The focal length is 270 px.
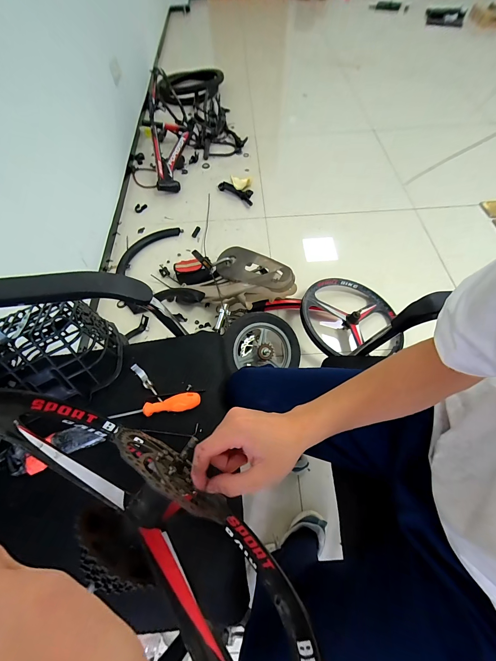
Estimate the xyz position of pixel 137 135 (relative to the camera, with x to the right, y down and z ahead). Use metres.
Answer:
(-0.704, -1.244, 1.727)

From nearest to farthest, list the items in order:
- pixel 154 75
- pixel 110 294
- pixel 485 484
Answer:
pixel 485 484 < pixel 110 294 < pixel 154 75

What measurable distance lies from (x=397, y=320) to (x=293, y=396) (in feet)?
0.74

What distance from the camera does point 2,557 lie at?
117mm

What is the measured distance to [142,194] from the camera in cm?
150.6

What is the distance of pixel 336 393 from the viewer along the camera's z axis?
1.085ft

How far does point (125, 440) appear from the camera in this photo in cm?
28.0

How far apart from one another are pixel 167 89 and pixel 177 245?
1138 millimetres

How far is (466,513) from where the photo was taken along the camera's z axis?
0.31 meters

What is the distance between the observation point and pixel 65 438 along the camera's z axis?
0.49 metres

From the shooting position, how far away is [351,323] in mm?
1039

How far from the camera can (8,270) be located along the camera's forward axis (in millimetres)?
1820

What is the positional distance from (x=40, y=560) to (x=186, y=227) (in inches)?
51.61

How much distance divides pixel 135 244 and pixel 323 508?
1325mm

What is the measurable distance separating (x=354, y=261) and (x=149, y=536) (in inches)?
71.56

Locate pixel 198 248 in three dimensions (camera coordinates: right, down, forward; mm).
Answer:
(-247, -410, 1359)

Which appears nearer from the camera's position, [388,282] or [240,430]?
[240,430]

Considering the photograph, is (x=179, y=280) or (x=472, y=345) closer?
(x=472, y=345)

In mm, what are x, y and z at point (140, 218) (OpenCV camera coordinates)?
(-569, -592, 1432)

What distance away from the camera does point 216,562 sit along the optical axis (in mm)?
427

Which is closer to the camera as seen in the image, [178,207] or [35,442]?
[35,442]

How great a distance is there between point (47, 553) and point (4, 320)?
44.5 centimetres

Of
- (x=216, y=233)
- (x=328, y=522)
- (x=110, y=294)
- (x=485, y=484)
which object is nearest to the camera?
(x=485, y=484)
